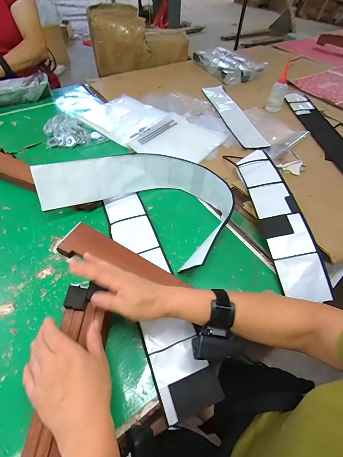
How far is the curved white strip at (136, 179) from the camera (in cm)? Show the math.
Opposite edges: (31, 167), (211, 248)
Real size: about 47.4 cm
Size in the image = sqrt((211 - 31)^2 + (248 - 167)^2) = 197 px
Focal length: about 220 px
Distance from the camera = focal length * real size / size in the image = 220 * 47.4 / 197 = 52.9 cm
